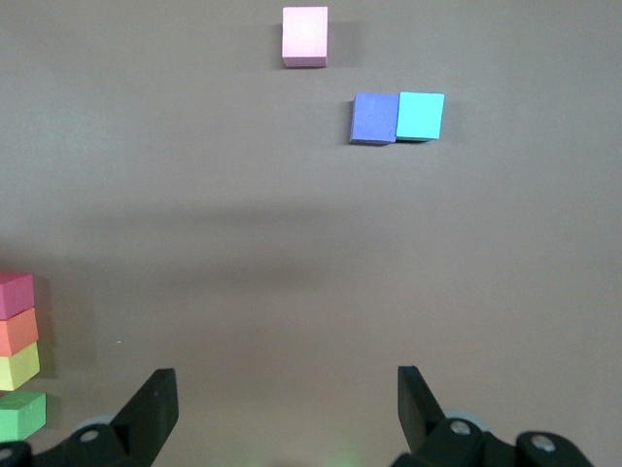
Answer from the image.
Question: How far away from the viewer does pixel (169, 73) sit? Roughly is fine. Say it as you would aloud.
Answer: fifty-seven centimetres

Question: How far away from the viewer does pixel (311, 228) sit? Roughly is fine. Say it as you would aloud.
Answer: sixty centimetres

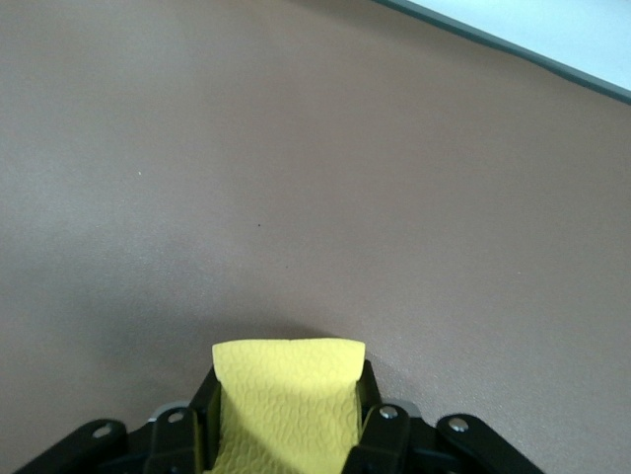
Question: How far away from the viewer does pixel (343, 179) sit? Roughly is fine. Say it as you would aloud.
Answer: twenty-three centimetres

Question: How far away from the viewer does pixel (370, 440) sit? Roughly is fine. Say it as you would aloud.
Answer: ten centimetres

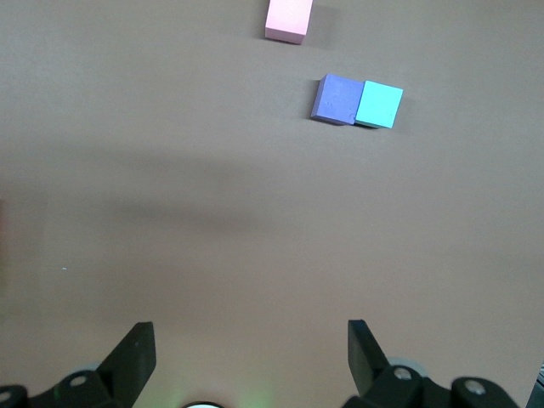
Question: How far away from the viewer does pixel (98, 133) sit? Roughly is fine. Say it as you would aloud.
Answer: fifty-five centimetres

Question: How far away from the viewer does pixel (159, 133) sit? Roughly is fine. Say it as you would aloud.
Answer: fifty-five centimetres

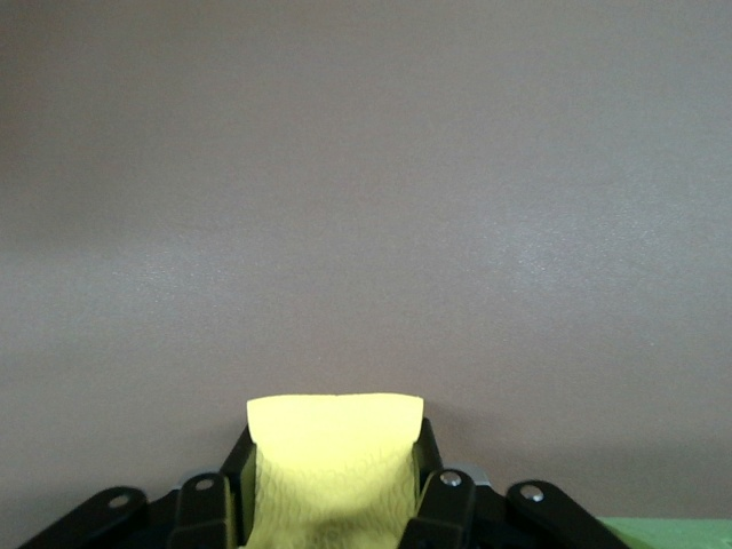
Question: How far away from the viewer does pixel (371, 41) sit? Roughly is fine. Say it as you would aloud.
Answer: twenty-four centimetres

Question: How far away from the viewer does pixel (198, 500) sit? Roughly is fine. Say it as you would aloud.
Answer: eleven centimetres

